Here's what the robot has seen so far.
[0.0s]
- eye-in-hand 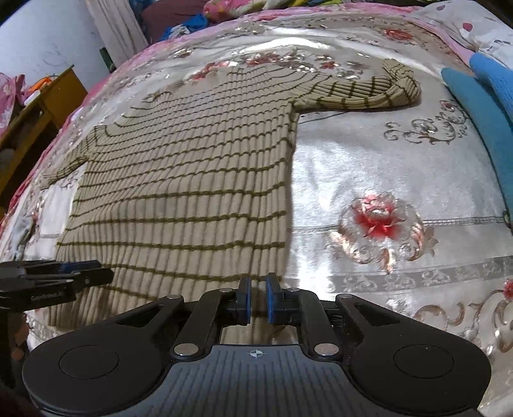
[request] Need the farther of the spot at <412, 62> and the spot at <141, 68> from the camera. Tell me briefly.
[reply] The spot at <141, 68>, it's more distant.
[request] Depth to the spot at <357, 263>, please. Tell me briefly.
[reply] The depth is 0.185 m.
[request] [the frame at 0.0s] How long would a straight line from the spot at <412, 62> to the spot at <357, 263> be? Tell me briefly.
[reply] 0.481 m or so.
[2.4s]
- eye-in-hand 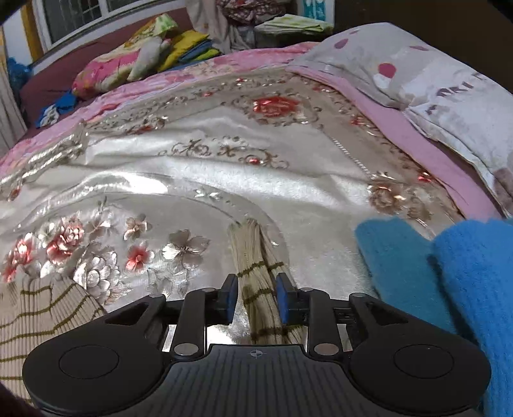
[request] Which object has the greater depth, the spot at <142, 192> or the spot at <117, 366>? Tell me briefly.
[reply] Looks like the spot at <142, 192>.
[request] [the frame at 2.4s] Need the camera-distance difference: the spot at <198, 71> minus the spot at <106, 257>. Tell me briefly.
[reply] Estimated 0.439 m.
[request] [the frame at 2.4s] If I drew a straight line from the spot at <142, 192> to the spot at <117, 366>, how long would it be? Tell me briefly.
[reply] Approximately 0.300 m.
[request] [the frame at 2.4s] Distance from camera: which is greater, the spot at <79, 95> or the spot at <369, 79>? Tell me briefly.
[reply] the spot at <79, 95>
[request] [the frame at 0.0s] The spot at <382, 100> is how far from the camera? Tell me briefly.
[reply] About 0.250 m.
